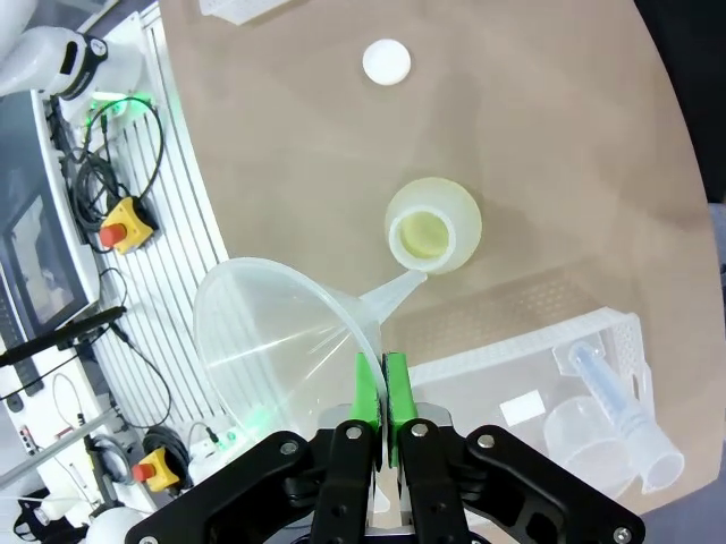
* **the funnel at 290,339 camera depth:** 7.1 inches.
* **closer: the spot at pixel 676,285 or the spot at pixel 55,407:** The spot at pixel 676,285.
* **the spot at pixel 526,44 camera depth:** 15.1 inches.
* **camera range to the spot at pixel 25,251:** 28.4 inches.
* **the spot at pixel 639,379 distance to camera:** 14.5 inches.
